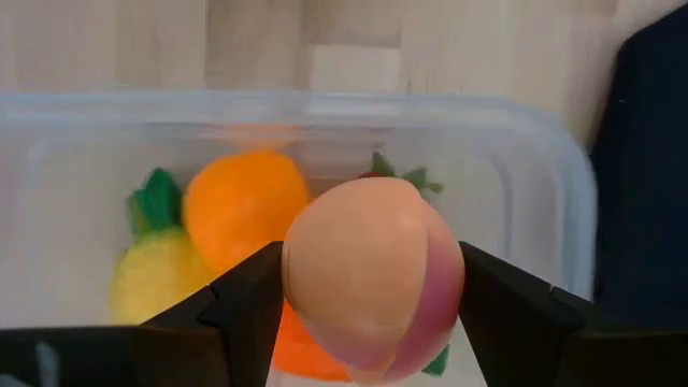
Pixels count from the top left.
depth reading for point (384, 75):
160 mm
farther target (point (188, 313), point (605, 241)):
Point (605, 241)
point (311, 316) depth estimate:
85 mm
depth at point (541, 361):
66 mm
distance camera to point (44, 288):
181 mm
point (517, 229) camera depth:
163 mm
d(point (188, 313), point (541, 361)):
67 mm
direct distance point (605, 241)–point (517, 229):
36 mm
